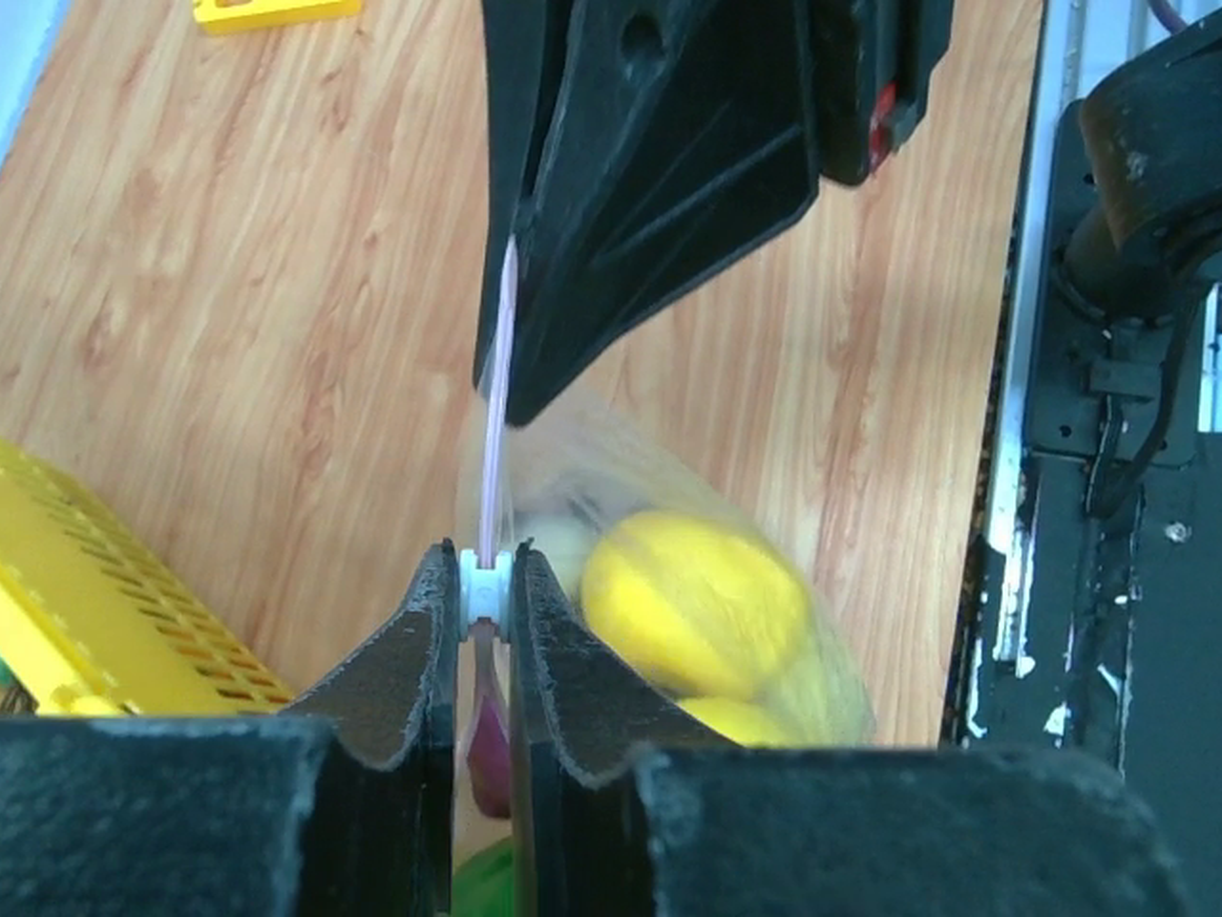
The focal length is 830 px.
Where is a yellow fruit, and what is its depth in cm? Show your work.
Pixel: (694, 600)
Opposite edges: (609, 531), (778, 671)
Size in pixels = sqrt((778 - 609)^2 + (671 - 531)^2) = 219 px
Real size: about 6.5 cm
Distance = focal length * real size / size in pixels = 830 * 6.5 / 219 = 24.6 cm
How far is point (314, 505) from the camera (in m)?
0.498
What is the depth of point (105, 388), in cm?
56.0
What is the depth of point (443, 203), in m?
0.532
